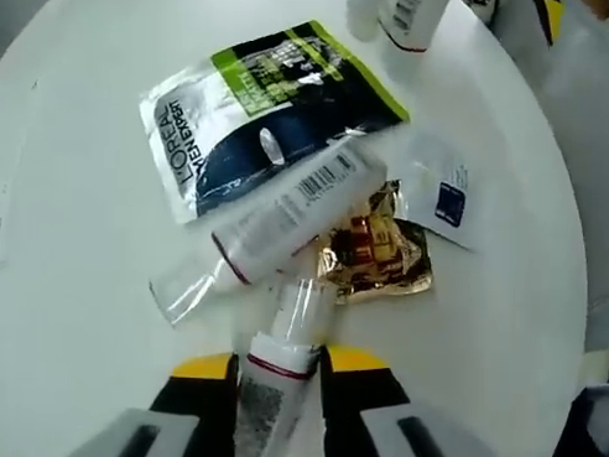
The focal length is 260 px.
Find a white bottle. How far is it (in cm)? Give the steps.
Location: (245, 250)
Edges: (251, 211), (289, 258)
Apparent size = sqrt((289 - 251)**2 + (258 - 211)**2) = 60 px
Physical size ~ 2.5 cm
Distance from the camera = focal length * physical size / apparent size = 260 * 2.5 / 60 = 10.8 cm
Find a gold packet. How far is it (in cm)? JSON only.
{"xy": [373, 254], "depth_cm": 12.7}
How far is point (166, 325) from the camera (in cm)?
12.8
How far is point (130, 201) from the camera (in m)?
0.145
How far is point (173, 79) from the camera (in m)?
0.165
